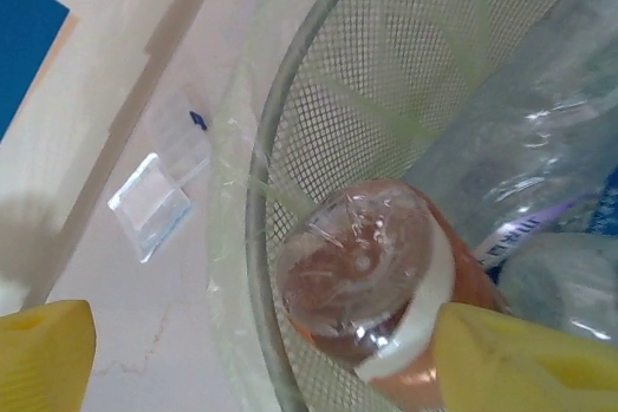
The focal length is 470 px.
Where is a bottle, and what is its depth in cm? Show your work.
Pixel: (369, 267)
Endpoints: (342, 364), (445, 221)
Span in pixels = sqrt((445 - 342)**2 + (364 - 221)**2) = 176 px
Physical span ~ 5.2 cm
Depth = focal length * physical span / span in pixels = 470 * 5.2 / 176 = 13.9 cm
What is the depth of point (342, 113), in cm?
20.6
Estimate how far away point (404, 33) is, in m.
0.211
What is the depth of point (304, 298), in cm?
14.3
